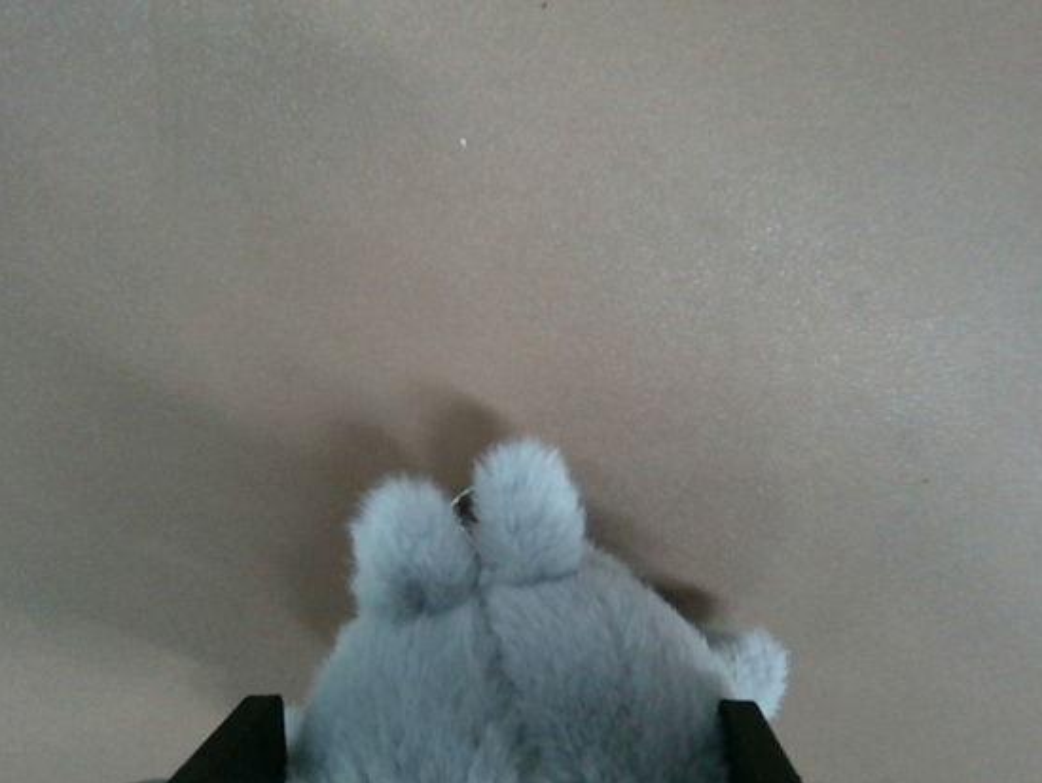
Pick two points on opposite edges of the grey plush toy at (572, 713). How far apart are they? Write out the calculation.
Physical size ≈ 7.6 cm
Opposite edges: (334, 648), (723, 755)
Size in the image = sqrt((723 - 334)^2 + (755 - 648)^2) = 403 px
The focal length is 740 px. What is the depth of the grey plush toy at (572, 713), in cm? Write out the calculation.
Distance from the camera = focal length * physical size / size in the image = 740 * 7.6 / 403 = 14.0 cm
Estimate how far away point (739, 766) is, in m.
0.130
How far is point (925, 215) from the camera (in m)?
0.152
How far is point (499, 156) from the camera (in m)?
0.141
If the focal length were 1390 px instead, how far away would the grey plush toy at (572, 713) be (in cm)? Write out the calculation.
Distance from the camera = focal length * physical size / size in the image = 1390 * 7.6 / 403 = 26.2 cm
